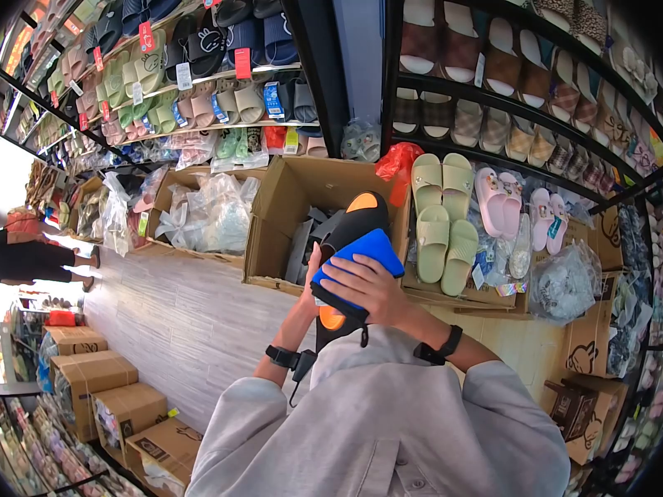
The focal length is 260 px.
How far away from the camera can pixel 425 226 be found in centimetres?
72.1

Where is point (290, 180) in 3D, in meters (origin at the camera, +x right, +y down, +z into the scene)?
(-0.168, -0.283, 1.021)

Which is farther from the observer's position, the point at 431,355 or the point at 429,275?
the point at 429,275

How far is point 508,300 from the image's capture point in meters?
0.727

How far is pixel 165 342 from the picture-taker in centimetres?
169.5

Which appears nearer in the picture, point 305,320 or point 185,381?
point 305,320

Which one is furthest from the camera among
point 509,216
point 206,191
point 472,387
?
point 206,191

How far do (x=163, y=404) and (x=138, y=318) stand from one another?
0.822 metres

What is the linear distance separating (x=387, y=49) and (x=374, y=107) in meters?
0.527

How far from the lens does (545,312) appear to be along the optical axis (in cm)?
70.3

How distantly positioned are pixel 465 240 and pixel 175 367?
216.0 centimetres

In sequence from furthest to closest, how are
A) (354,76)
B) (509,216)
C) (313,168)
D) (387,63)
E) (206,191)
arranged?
1. (206,191)
2. (313,168)
3. (354,76)
4. (509,216)
5. (387,63)

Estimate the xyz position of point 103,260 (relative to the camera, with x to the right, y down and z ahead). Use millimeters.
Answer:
(-2548, 112, 1993)

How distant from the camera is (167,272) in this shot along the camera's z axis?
1.837 meters

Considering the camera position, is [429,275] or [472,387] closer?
[472,387]

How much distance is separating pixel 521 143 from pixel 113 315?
3.265 m

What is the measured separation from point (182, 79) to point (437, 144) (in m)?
0.846

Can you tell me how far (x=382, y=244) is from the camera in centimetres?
41.3

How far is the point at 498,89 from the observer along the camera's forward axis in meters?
0.437

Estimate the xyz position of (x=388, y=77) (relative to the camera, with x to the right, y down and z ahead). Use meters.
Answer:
(0.135, -0.395, 0.480)

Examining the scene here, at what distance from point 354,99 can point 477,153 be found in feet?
1.722

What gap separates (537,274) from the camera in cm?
76.5

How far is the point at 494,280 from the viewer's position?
0.745 metres
